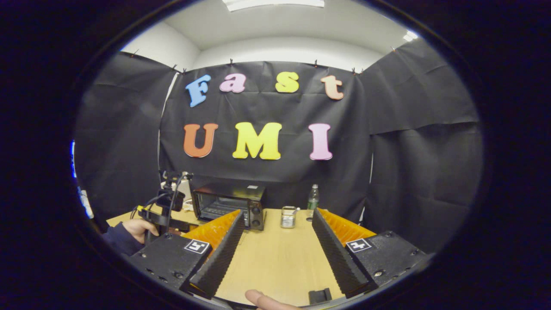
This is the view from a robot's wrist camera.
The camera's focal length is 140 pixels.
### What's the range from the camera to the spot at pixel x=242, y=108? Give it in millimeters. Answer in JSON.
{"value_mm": 1030}

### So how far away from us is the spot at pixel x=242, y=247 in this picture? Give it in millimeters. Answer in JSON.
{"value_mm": 430}

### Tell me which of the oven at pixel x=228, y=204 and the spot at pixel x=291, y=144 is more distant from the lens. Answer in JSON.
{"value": "spot at pixel x=291, y=144"}

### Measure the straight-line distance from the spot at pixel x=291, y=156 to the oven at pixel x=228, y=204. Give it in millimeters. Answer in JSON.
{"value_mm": 579}

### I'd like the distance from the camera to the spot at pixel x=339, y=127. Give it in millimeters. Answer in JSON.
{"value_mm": 989}

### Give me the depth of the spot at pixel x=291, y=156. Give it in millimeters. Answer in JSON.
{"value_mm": 1011}

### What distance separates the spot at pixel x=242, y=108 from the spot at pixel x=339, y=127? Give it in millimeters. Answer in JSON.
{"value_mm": 802}

